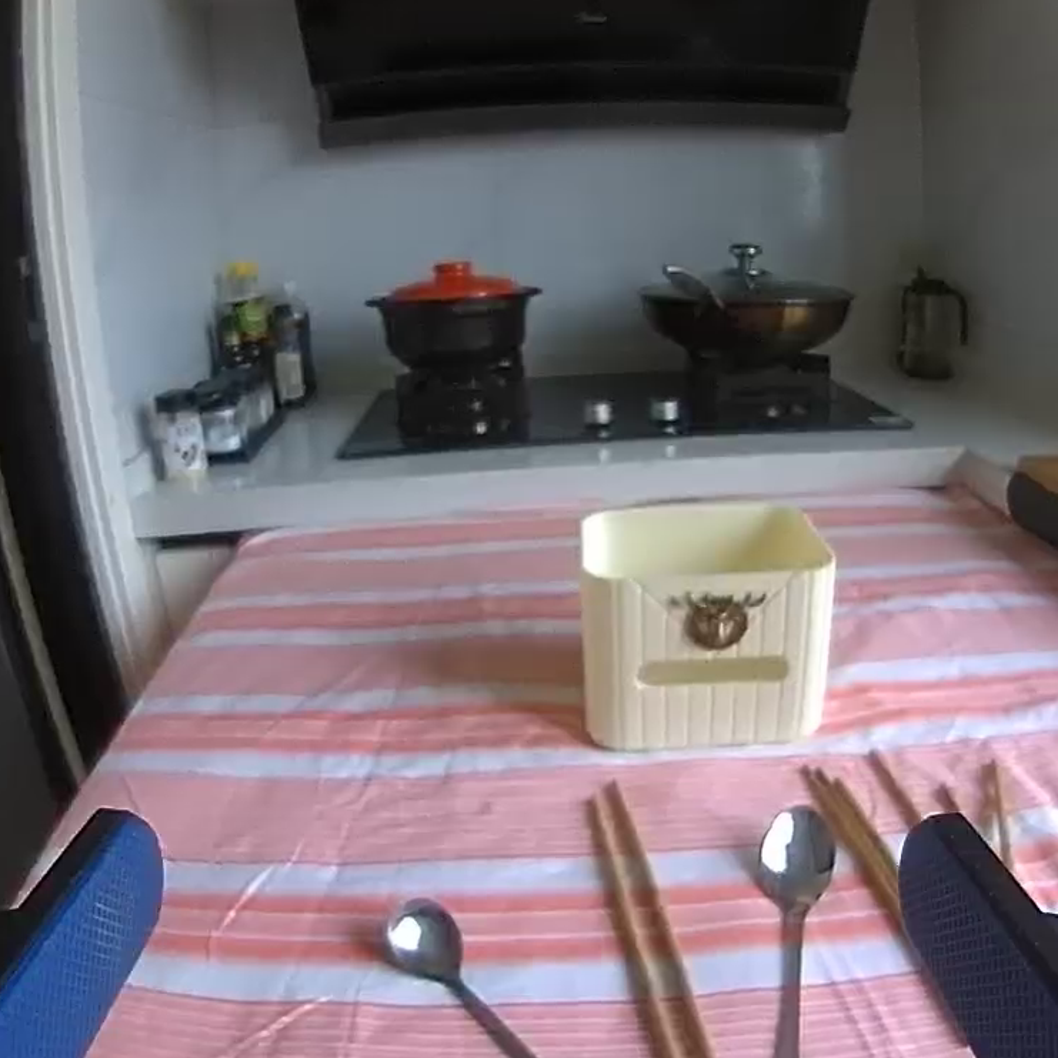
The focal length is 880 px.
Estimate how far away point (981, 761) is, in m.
0.507
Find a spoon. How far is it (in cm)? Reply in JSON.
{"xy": [426, 941], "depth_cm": 39.3}
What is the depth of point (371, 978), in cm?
39.0
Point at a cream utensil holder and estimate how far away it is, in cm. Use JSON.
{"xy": [703, 606], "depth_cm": 51.6}
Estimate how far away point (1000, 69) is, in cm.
103.9
